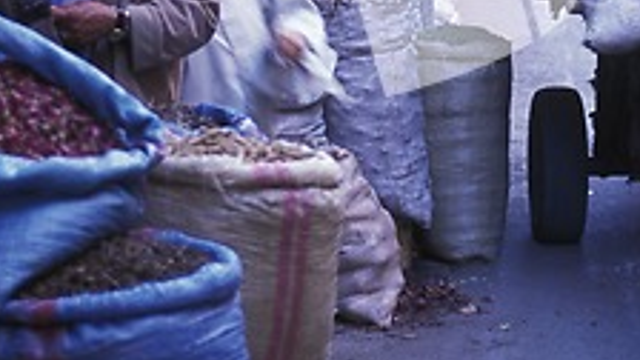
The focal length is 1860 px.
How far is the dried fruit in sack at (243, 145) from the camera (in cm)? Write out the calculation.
Edge pixels: (173, 139), (319, 154)
True size ≈ 36.8 cm
Size in pixels = sqrt((319 - 173)^2 + (154 - 139)^2) = 147 px
Depth = focal length * true size / size in pixels = 1860 * 36.8 / 147 = 465.6 cm
